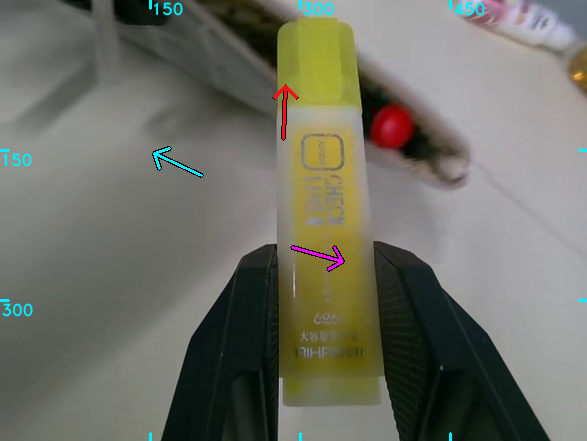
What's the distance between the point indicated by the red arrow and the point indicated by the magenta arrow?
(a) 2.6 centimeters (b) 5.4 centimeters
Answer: b
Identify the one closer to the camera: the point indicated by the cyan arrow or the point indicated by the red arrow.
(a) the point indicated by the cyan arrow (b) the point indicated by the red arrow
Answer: b
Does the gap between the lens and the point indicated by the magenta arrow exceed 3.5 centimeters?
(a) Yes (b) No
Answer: a
